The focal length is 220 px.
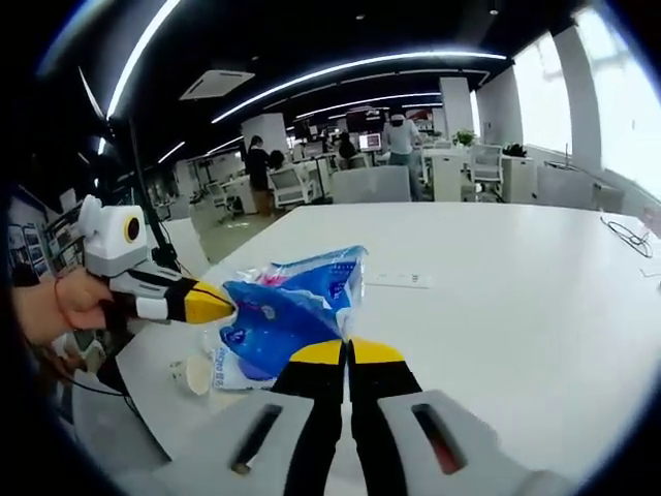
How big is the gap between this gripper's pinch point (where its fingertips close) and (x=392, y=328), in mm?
287

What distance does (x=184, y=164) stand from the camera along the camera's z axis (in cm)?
422.3

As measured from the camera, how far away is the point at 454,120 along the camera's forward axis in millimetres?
4356

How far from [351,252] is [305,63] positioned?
449.1 centimetres

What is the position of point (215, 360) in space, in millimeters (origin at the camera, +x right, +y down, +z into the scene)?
(-244, 230, 323)

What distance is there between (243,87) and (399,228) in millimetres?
4479

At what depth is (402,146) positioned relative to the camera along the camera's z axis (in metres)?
2.406

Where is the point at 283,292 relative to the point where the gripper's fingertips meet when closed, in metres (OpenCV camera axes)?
(-0.054, -0.017, 0.026)

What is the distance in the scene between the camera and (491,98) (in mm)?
3559

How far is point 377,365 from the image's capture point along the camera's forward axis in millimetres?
78

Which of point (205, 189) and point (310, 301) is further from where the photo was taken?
point (205, 189)

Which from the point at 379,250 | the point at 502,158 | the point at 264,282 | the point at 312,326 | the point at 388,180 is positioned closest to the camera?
the point at 312,326

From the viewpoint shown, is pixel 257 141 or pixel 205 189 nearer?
pixel 257 141

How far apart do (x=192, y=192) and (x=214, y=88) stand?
10.068 feet

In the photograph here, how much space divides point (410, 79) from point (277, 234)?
5729 mm

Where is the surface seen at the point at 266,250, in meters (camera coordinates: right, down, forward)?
(-0.279, 0.035, 0.786)

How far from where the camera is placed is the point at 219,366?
1.026 ft

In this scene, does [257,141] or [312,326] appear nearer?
[312,326]

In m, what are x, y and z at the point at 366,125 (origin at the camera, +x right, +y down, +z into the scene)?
(0.383, -1.787, 3.018)

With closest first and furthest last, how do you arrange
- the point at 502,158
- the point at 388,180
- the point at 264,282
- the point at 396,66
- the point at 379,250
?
1. the point at 264,282
2. the point at 379,250
3. the point at 388,180
4. the point at 502,158
5. the point at 396,66

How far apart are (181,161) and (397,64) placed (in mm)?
5609

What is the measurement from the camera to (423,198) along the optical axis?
2.931 metres

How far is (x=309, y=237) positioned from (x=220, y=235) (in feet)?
10.766

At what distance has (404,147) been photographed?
94.94 inches

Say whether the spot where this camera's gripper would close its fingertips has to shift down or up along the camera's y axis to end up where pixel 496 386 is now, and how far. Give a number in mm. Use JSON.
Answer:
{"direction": "down", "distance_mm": 166}

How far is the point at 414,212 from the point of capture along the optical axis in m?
0.875

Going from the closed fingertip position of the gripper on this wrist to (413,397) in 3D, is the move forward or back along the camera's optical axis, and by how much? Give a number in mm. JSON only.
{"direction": "back", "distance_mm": 75}
